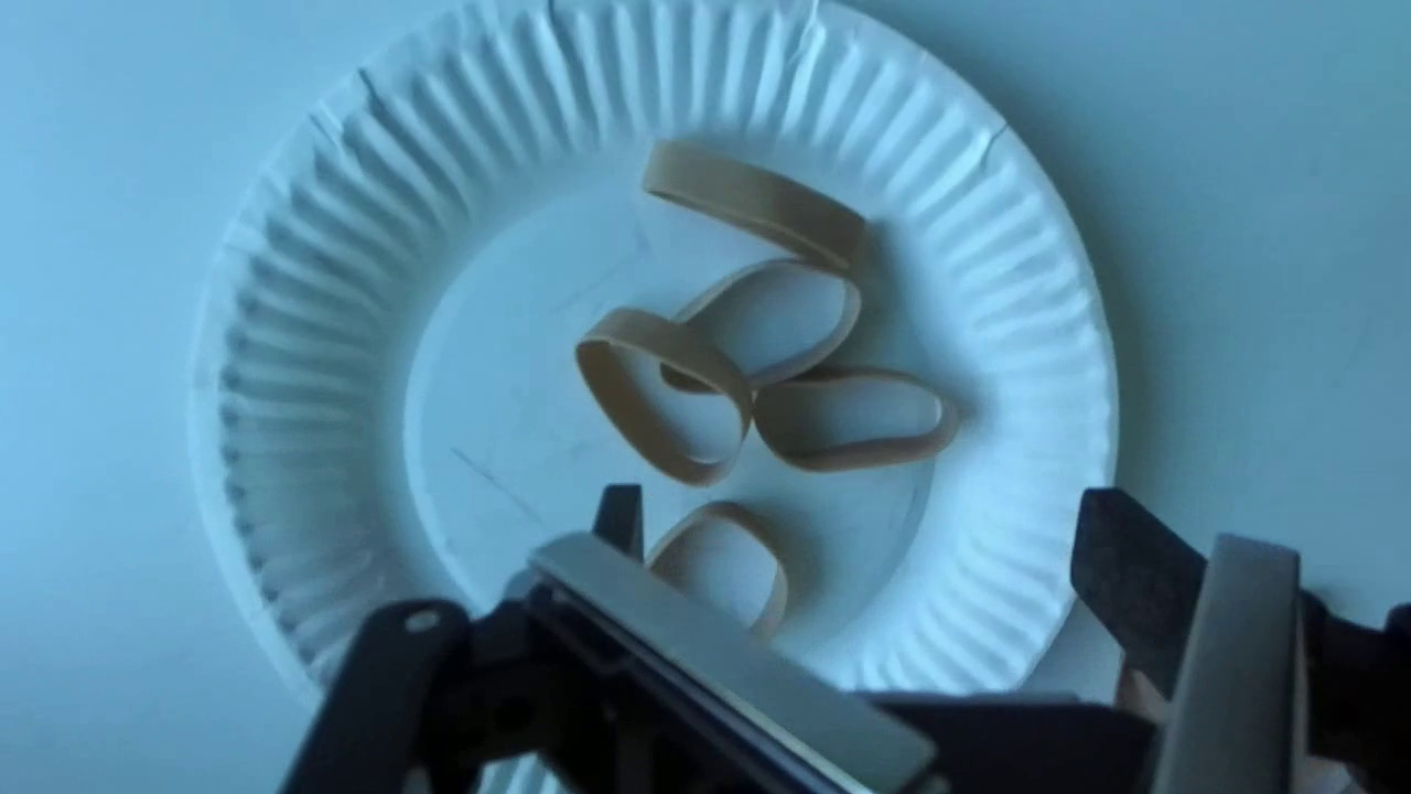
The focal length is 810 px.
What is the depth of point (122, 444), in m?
0.211
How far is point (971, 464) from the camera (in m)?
0.223
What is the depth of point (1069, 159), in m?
0.211
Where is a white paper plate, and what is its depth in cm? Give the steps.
Pixel: (448, 229)
Opposite edges: (196, 352), (1109, 341)
Apparent span = √((1109 − 196)² + (352 − 341)²) = 913 px
Physical span ≈ 22.8 cm
Depth = focal length × physical span / apparent span = 810 × 22.8 / 913 = 20.2 cm
